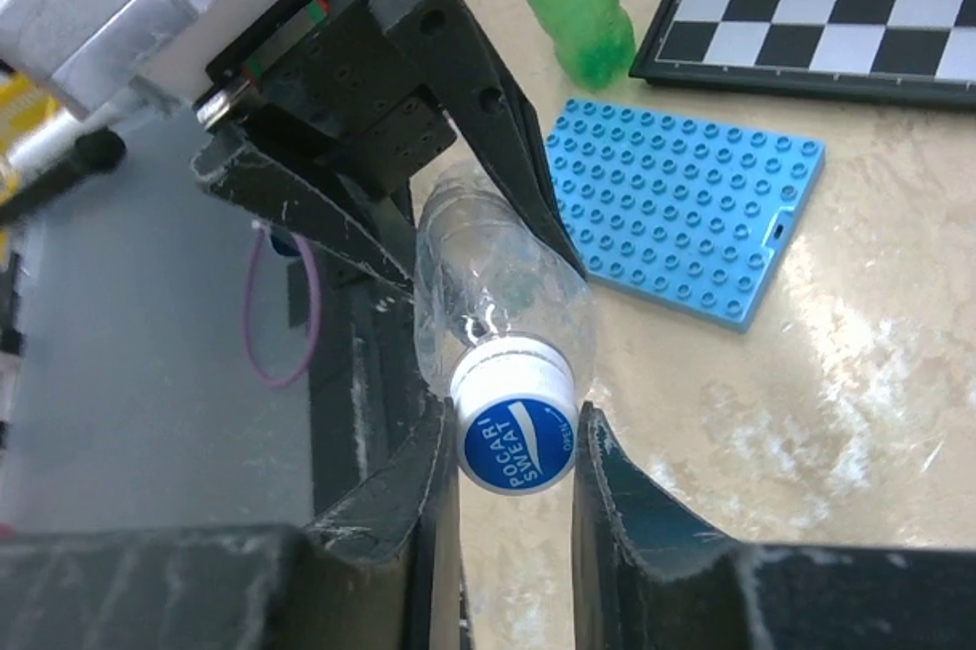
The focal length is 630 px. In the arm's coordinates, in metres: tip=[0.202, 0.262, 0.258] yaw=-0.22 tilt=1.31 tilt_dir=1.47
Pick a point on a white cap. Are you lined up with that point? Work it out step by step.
White cap: pixel (510, 389)
Going straight down, the gripper lands at: (519, 419)
Offset right in the picture ~ 0.004 m
Offset up in the picture ~ 0.003 m
Picture right, in the arm's axes = (cos(yaw), sin(yaw)) = (cos(-0.22), sin(-0.22)) = (0.976, -0.218)
Picture up, in the arm's axes = (-sin(yaw), cos(yaw)) = (0.218, 0.976)
Move = offset right * picture right + offset up * picture up = 0.004 * (0.976, -0.218) + 0.003 * (0.218, 0.976) = (0.005, 0.002) m
New position = tip + move = (0.202, 0.262) + (0.005, 0.002) = (0.207, 0.264) m
Distance to move = sqrt(0.005**2 + 0.002**2) = 0.005 m
Lined up (within 0.02 m)? 0.005 < 0.02, so yes
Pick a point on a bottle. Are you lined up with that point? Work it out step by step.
Bottle: pixel (504, 311)
Going straight down, the gripper lands at: (519, 419)
Offset right in the picture ~ -0.006 m
Offset up in the picture ~ 0.030 m
Picture right, in the arm's axes = (cos(yaw), sin(yaw)) = (cos(-0.22), sin(-0.22)) = (0.976, -0.218)
Picture up, in the arm's axes = (-sin(yaw), cos(yaw)) = (0.218, 0.976)
Move = offset right * picture right + offset up * picture up = -0.006 * (0.976, -0.218) + 0.030 * (0.218, 0.976) = (0.001, 0.031) m
New position = tip + move = (0.202, 0.262) + (0.001, 0.031) = (0.203, 0.293) m
Distance to move = sqrt(0.001**2 + 0.031**2) = 0.031 m
Lined up (within 0.02 m)? 0.031 >= 0.02, so no
